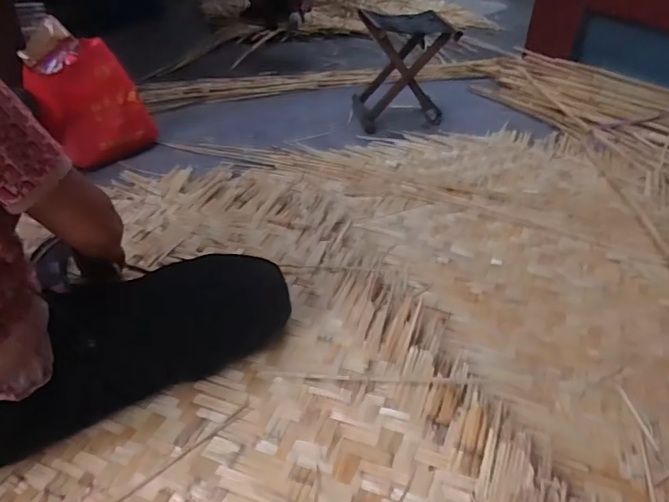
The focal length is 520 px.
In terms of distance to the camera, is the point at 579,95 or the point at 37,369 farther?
the point at 579,95

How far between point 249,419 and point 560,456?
443mm

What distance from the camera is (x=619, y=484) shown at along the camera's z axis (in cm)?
69.6

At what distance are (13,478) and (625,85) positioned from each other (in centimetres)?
206.5

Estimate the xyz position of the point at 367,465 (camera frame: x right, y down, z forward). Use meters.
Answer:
(0.044, 0.290, 0.697)

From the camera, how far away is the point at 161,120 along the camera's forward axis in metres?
1.851

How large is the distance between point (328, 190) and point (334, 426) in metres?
0.730

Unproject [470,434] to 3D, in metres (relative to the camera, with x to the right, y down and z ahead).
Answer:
(0.190, 0.256, 0.720)

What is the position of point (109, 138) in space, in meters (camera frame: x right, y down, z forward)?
(-0.628, -0.314, 1.471)

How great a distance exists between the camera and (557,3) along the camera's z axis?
211.5 centimetres

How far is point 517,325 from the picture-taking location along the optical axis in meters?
0.959

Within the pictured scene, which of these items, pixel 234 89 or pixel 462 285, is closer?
pixel 462 285

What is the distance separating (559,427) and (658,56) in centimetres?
170.0

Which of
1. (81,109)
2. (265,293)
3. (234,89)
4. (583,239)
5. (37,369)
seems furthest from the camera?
(234,89)

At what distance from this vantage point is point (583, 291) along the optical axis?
3.499ft

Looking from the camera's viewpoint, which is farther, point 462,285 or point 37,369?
point 462,285

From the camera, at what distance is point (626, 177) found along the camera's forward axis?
4.725 feet

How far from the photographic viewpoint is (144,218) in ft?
3.990

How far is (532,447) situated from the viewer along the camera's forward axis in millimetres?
729

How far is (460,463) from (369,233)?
62.0 cm

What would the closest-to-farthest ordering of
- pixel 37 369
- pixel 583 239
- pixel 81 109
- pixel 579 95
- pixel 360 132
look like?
pixel 37 369
pixel 583 239
pixel 81 109
pixel 360 132
pixel 579 95

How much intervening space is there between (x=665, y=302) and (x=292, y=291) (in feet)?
2.430

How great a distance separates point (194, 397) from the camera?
81.0cm
